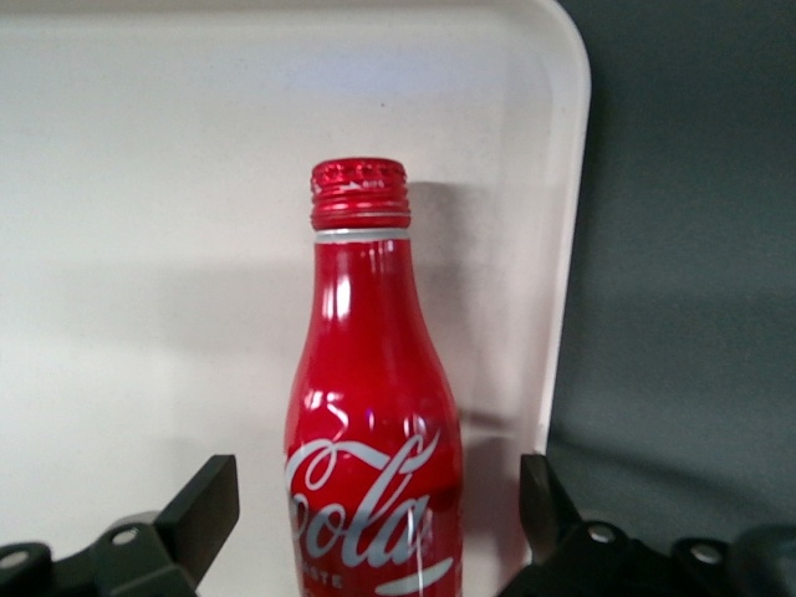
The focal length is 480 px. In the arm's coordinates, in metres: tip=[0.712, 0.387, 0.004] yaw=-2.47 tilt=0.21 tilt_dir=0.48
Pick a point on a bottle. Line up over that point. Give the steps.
Bottle: at (372, 424)
Going straight down, the gripper lands at: (373, 463)
Gap right in the image ≈ 0.007 m
Gap up in the image ≈ 0.024 m
Image right, in the arm's axes = (cos(yaw), sin(yaw)) = (cos(-2.47), sin(-2.47)) = (-0.783, -0.622)
Image up, in the arm's axes = (-sin(yaw), cos(yaw)) = (0.622, -0.783)
Move = gap right × image right + gap up × image up = 0.007 × (-0.783, -0.622) + 0.024 × (0.622, -0.783) = (0.009, -0.023) m
Goal = tip + move = (0.712, 0.387) + (0.009, -0.023) = (0.721, 0.364) m
Length of the move = √(0.009² + (-0.023)²) = 0.025 m
Lined up already (within 0.02 m)? 0.025 ≥ 0.02, so no
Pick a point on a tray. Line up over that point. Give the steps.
Tray: at (149, 187)
Going straight down, the gripper lands at: (373, 463)
Gap right in the image ≈ -0.097 m
Gap up in the image ≈ 0.097 m
Image right, in the arm's axes = (cos(yaw), sin(yaw)) = (cos(-2.47), sin(-2.47)) = (-0.783, -0.622)
Image up, in the arm's axes = (-sin(yaw), cos(yaw)) = (0.622, -0.783)
Move = gap right × image right + gap up × image up = -0.097 × (-0.783, -0.622) + 0.097 × (0.622, -0.783) = (0.136, -0.016) m
Goal = tip + move = (0.712, 0.387) + (0.136, -0.016) = (0.848, 0.371) m
Length of the move = √(0.136² + (-0.016)²) = 0.137 m
Lined up already (within 0.02 m)? 0.137 ≥ 0.02, so no
